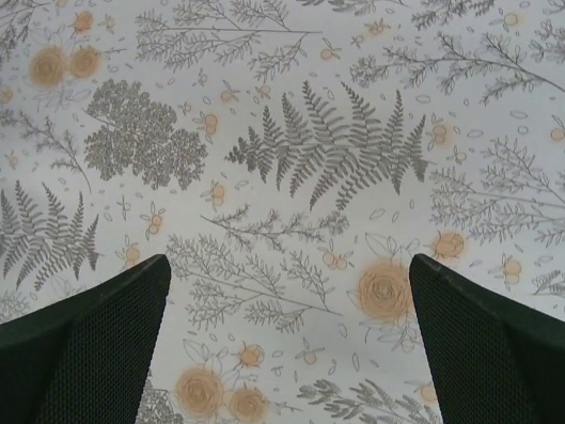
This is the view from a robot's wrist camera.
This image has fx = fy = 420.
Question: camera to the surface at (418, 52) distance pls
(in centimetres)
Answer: Around 31.0 centimetres.

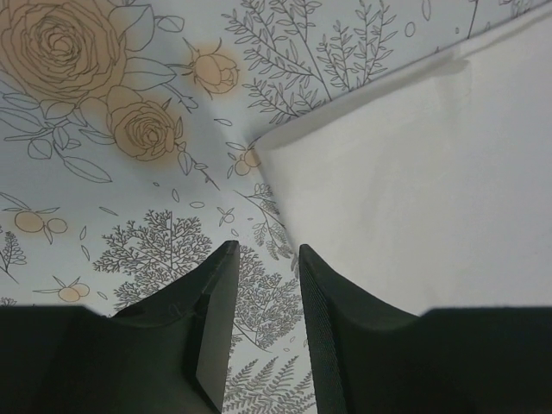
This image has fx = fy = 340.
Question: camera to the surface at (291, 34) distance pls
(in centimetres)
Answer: Around 14.4 centimetres.

